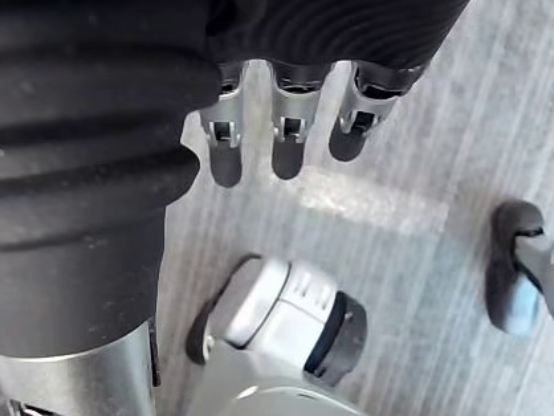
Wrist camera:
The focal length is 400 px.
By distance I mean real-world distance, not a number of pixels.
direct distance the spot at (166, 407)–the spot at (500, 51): 680 mm.
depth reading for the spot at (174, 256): 563 mm.
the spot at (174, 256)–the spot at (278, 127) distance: 426 mm.
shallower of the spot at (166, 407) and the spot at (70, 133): The spot at (70, 133).
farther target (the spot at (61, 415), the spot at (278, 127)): The spot at (278, 127).
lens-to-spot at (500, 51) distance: 584 mm.
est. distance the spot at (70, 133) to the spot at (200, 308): 551 mm.
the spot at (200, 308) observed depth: 564 mm.
